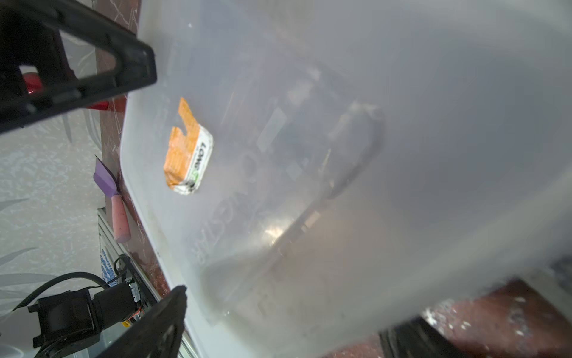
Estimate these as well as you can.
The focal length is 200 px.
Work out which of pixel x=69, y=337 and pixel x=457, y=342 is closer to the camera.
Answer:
pixel x=457, y=342
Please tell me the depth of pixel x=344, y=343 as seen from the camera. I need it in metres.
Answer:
0.146 m
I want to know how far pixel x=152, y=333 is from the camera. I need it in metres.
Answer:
0.070 m
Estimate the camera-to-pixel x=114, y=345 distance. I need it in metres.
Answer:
0.062 m
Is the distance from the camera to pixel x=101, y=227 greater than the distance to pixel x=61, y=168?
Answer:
yes
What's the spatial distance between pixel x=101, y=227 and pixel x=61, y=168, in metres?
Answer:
0.179 m
